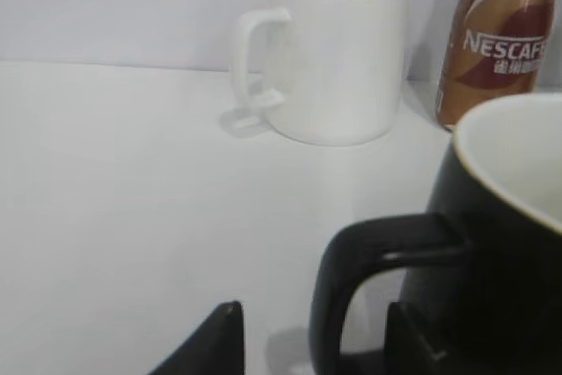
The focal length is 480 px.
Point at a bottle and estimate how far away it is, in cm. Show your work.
Location: (502, 24)
Edge pixels: (448, 46), (540, 66)
Span in pixels = √((540 - 448)² + (66 - 46)²) = 94 px
True span ≈ 5.4 cm
Distance from the camera = focal length · true span / span in pixels = 480 · 5.4 / 94 = 27.6 cm
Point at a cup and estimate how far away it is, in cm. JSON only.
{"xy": [336, 41], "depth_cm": 26.3}
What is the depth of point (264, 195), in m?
0.25
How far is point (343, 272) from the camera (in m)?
0.11
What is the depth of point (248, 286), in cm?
19.1
